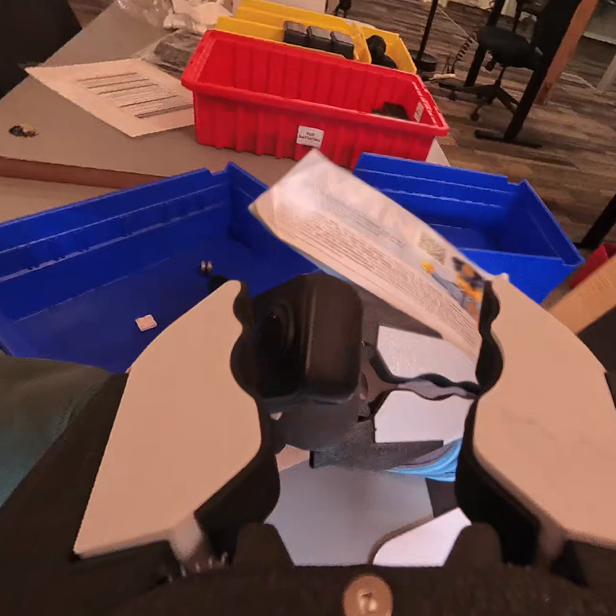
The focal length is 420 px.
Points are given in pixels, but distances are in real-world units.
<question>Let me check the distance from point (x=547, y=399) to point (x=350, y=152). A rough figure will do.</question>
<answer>27 in.</answer>
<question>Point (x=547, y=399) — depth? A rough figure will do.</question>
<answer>3 in.</answer>
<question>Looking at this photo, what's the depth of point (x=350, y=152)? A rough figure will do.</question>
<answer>28 in.</answer>
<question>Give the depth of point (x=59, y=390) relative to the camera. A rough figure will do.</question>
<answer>11 in.</answer>
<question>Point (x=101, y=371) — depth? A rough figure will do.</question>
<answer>11 in.</answer>
